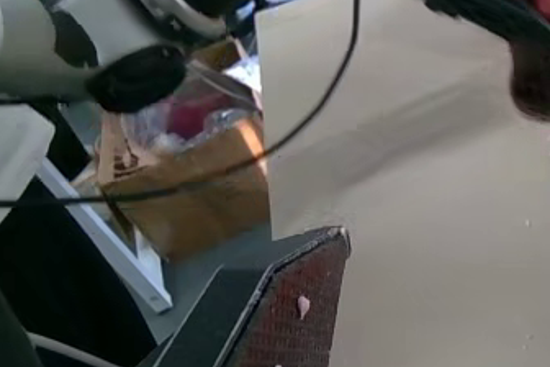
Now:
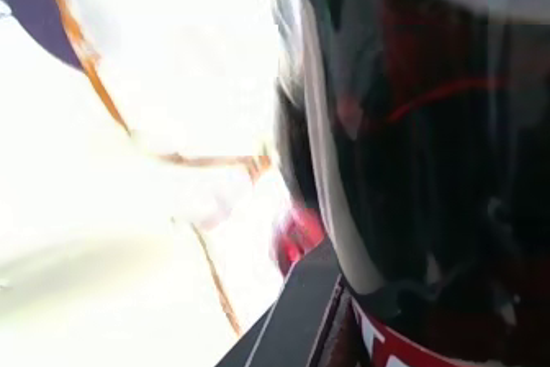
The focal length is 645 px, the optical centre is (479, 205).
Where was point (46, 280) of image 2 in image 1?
[453, 133]
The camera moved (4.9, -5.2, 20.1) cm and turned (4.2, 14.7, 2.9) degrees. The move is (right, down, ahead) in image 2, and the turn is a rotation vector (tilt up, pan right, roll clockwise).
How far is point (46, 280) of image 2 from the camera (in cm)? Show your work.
Same point in image 1: (453, 133)
Lens distortion: too large to triangulate
Depth ≈ 29.8 cm
